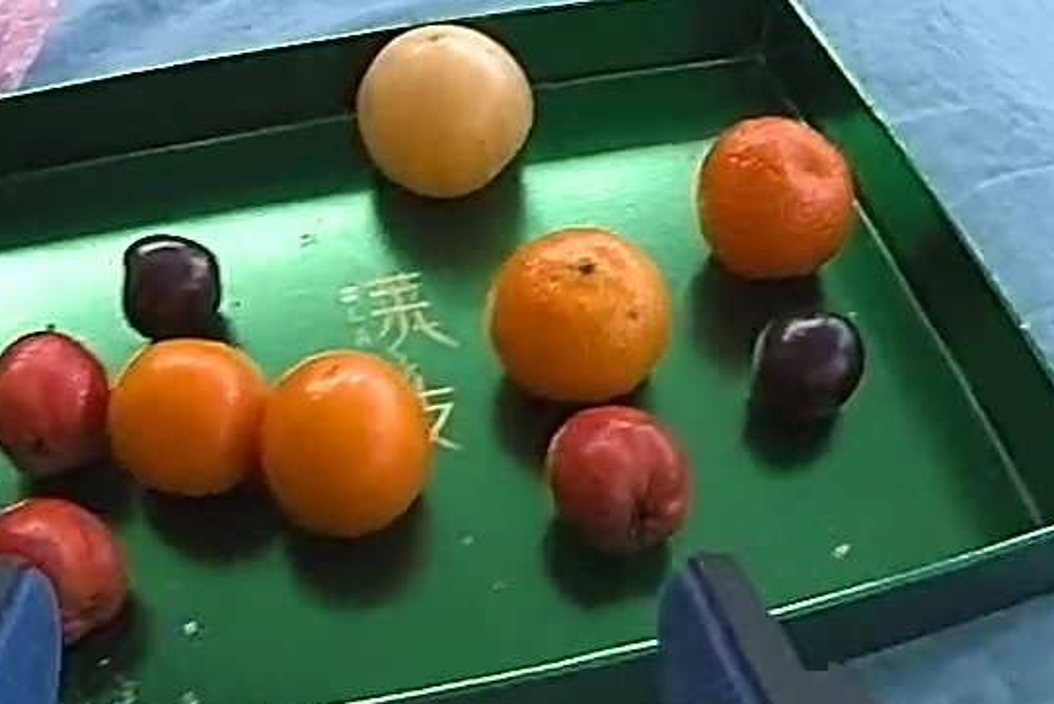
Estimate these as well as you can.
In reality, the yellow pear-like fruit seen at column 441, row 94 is five centimetres wide.
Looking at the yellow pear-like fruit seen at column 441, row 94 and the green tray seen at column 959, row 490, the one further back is the yellow pear-like fruit.
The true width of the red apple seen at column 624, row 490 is three centimetres.
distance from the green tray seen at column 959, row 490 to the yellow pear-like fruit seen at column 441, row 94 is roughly eighteen centimetres
